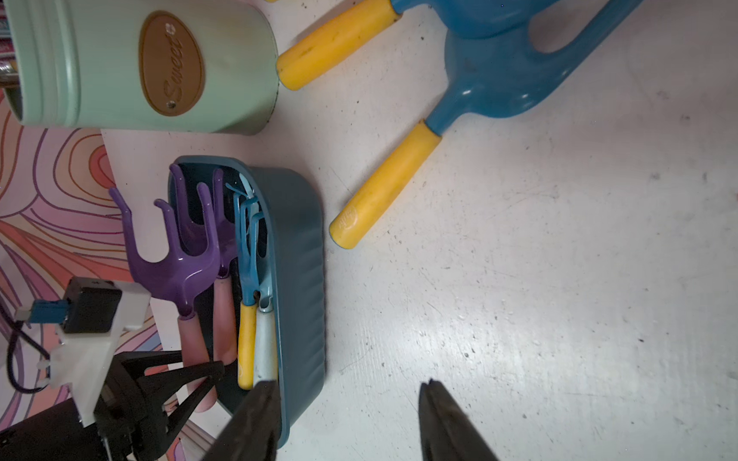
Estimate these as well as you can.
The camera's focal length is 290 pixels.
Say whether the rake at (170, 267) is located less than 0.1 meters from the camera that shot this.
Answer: Nope.
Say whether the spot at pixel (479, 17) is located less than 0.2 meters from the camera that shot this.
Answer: Yep.
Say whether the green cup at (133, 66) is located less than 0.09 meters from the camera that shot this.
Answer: Nope.
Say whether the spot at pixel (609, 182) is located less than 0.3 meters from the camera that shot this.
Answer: Yep.
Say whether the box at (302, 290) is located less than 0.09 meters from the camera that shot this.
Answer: Nope.
